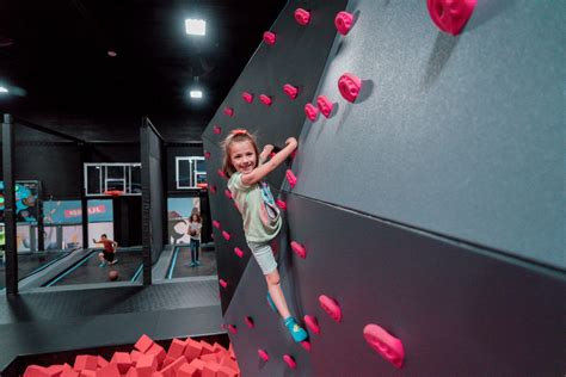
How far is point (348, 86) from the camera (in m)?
0.735
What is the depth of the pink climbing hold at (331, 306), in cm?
79.5
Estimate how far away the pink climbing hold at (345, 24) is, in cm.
86.5
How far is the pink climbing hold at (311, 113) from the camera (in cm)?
97.5
